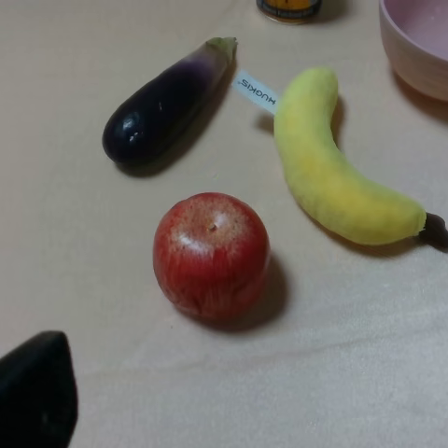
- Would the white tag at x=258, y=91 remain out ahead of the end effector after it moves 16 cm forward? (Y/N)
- Y
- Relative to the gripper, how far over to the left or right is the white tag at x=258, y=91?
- left by 2.1 cm
